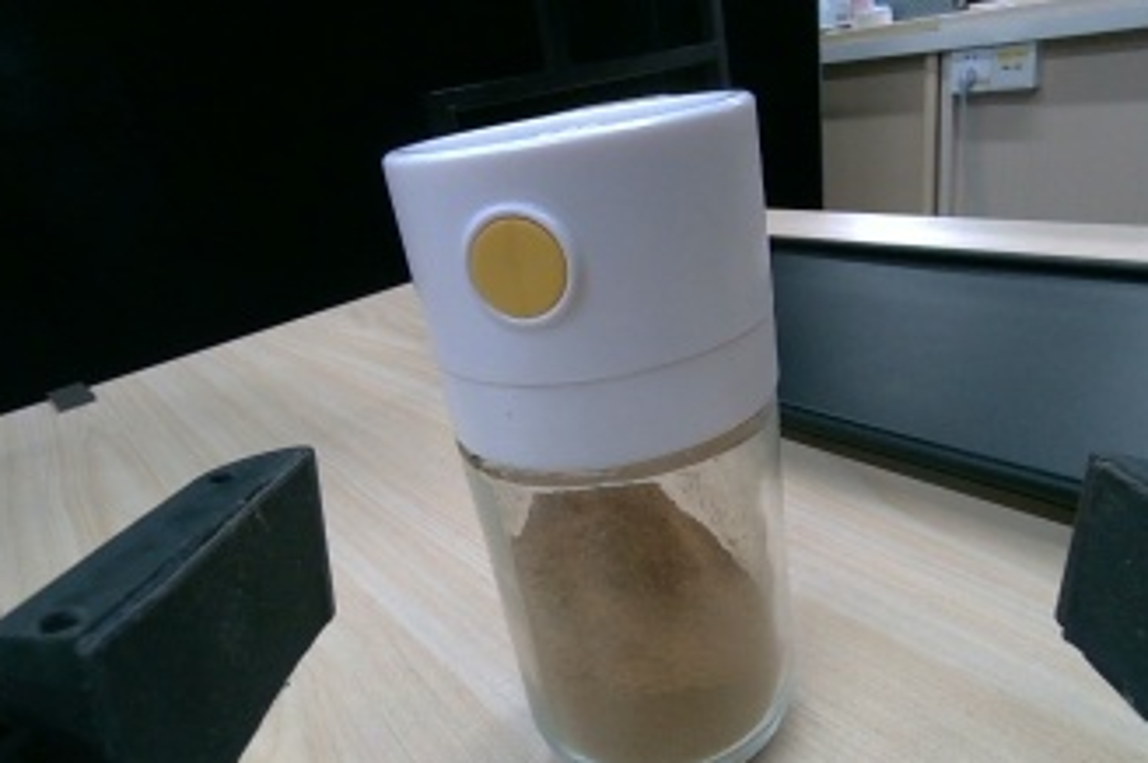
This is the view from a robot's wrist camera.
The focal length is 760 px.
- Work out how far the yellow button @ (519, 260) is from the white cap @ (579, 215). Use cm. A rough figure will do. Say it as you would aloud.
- One centimetre
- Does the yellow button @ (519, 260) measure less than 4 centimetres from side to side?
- Yep
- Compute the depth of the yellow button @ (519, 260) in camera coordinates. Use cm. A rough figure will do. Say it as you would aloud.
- Twelve centimetres
